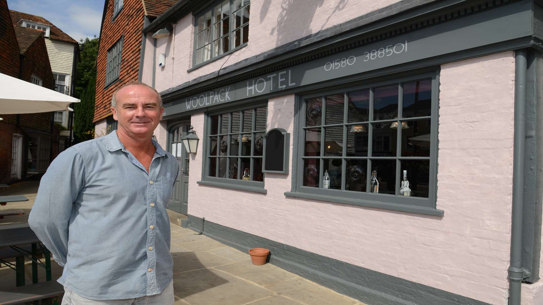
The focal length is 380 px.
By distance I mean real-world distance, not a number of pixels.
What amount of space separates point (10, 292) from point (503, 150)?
14.5 feet

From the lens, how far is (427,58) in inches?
157

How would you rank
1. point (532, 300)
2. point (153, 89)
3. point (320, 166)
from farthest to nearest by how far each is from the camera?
point (320, 166) > point (532, 300) > point (153, 89)

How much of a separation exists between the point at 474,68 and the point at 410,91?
0.76 metres

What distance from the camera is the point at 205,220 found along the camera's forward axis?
7.94 m

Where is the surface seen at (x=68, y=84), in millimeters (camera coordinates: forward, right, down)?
(26531, -14098, -4745)

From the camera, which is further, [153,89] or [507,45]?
[507,45]

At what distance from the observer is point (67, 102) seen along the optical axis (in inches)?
209

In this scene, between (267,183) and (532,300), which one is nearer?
(532,300)

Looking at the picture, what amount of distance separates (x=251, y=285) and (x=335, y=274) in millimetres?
1086

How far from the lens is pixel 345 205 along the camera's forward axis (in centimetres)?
483

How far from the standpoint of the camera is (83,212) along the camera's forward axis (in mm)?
1812

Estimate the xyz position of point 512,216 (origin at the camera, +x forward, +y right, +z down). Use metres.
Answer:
(3.32, 2.09, 0.56)

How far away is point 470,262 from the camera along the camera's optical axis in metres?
3.59

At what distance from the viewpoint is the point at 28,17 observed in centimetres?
2692

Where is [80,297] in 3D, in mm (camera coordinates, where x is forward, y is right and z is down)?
(1776, -890, 676)

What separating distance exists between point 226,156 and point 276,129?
1901mm

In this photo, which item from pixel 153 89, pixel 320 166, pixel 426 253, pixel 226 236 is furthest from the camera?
pixel 226 236

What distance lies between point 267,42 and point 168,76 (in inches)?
167

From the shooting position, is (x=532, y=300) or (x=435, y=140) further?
(x=435, y=140)

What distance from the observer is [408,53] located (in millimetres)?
4121

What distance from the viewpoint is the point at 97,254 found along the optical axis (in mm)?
1771

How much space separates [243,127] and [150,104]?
5148 mm
